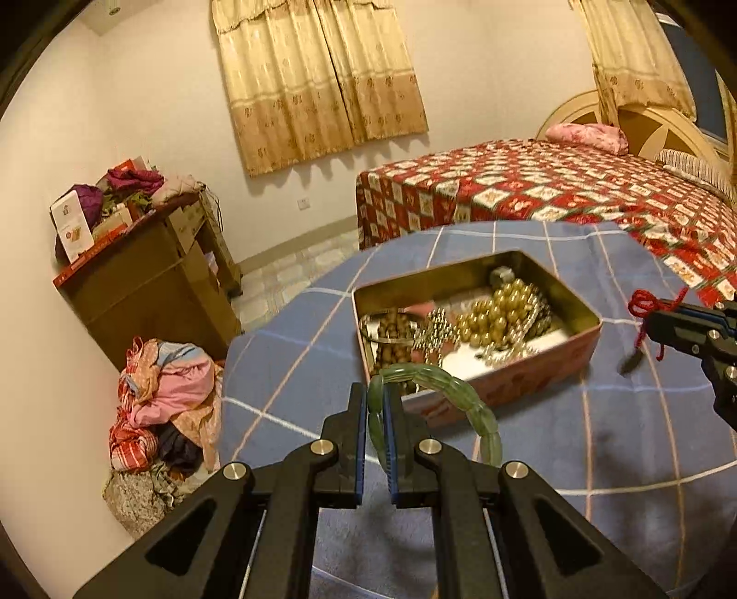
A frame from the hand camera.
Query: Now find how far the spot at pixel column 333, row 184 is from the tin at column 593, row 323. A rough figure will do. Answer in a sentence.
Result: The tin at column 593, row 323 and the spot at pixel column 333, row 184 sit about 2.2 m from each other.
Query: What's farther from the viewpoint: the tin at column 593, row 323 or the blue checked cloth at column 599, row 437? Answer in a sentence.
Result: Comparing how far the tin at column 593, row 323 and the blue checked cloth at column 599, row 437 are from the camera, the farther is the tin.
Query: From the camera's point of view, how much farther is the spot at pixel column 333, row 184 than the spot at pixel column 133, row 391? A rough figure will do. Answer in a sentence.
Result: Behind the spot at pixel column 133, row 391, at a greater camera distance, sits the spot at pixel column 333, row 184, by 1.3 m.
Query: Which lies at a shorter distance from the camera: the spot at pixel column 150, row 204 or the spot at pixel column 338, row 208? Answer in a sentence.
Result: When the spot at pixel column 150, row 204 and the spot at pixel column 338, row 208 are compared by distance to the camera, the closer is the spot at pixel column 150, row 204.
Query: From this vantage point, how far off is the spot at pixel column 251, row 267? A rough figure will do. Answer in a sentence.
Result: From the look of it, the spot at pixel column 251, row 267 is 2.1 m from the camera.
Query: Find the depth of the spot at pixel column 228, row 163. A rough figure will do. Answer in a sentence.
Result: The spot at pixel column 228, row 163 appears at a camera distance of 1.7 m.
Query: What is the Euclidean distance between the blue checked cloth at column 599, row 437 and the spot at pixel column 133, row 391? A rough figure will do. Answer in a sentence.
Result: A string stretched from the blue checked cloth at column 599, row 437 to the spot at pixel column 133, row 391 would measure 1.2 m.
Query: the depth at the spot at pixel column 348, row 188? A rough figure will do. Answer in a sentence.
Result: The spot at pixel column 348, row 188 is at a depth of 2.2 m.
